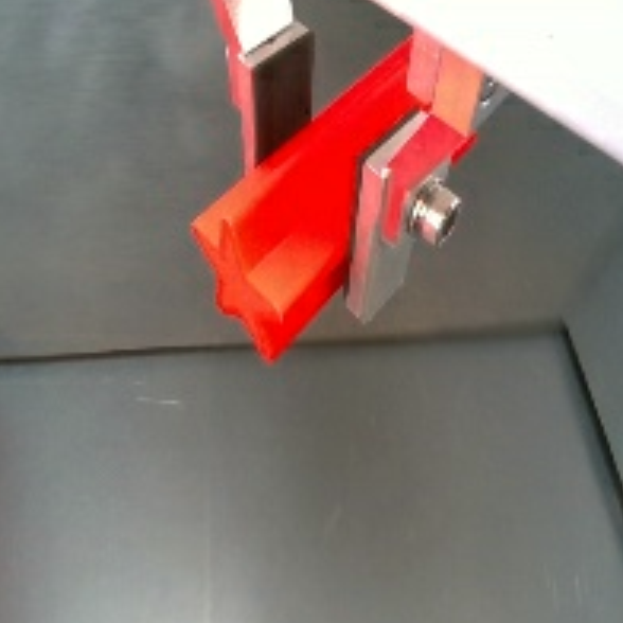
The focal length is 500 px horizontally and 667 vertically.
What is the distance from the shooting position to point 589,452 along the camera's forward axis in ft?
1.050

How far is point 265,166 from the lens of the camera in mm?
135

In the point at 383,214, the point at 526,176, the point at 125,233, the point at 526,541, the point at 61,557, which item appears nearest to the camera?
the point at 383,214

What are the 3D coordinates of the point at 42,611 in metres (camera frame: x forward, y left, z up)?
(0.256, 0.145, -0.122)

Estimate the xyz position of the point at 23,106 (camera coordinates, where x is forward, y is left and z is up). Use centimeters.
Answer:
(29.5, 17.4, 9.3)

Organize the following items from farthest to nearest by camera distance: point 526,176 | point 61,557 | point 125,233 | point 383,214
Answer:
point 526,176
point 125,233
point 61,557
point 383,214

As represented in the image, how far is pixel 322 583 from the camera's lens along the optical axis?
0.273m

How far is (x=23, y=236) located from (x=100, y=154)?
63mm

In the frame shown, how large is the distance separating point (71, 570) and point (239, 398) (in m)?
0.123

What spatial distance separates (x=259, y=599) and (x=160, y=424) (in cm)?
10.3

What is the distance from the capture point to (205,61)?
302mm

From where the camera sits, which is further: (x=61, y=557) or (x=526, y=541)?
(x=526, y=541)

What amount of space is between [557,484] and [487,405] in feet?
0.177

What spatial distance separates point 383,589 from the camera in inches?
10.76

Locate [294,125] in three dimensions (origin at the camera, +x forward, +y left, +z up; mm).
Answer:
(147, 5, 41)

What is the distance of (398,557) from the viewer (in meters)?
0.282

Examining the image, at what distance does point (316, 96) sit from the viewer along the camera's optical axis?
1.022 ft

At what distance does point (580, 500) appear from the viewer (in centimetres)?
30.5

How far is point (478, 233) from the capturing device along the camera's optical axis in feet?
1.103

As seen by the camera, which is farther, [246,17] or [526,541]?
[526,541]

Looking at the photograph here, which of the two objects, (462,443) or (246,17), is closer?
(246,17)

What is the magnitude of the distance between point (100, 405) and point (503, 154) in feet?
0.944

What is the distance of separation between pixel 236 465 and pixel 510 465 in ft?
0.558
